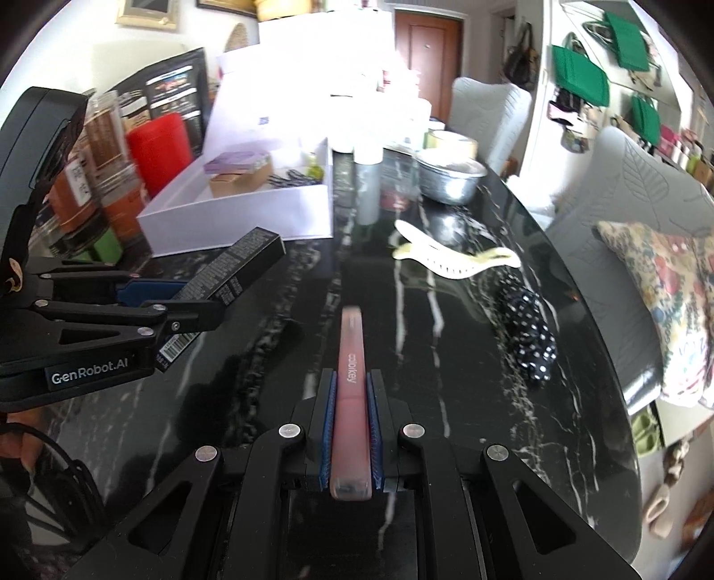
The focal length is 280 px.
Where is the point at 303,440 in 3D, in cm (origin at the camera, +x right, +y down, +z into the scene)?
(-1.4, 4.0, 7.3)

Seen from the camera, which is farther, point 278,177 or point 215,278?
point 278,177

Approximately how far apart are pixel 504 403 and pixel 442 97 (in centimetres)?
405.1

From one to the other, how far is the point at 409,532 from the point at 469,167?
1.325 feet

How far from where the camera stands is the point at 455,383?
167mm

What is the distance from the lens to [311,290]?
0.225 m

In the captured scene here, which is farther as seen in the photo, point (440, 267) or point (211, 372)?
point (440, 267)

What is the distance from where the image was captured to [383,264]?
0.805ft

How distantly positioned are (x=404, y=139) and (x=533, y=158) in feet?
5.505

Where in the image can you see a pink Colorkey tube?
(353, 357)

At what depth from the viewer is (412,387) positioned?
0.545 ft

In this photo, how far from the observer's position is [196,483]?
0.163ft

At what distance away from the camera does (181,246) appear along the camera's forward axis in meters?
0.265

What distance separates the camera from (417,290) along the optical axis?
0.223m

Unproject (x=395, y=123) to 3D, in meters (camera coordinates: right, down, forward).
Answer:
(0.085, -0.346, 0.439)

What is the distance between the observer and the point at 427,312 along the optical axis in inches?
8.17

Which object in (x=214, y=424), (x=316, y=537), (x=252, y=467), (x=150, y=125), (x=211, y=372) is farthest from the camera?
(x=150, y=125)

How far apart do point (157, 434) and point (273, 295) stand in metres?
0.145
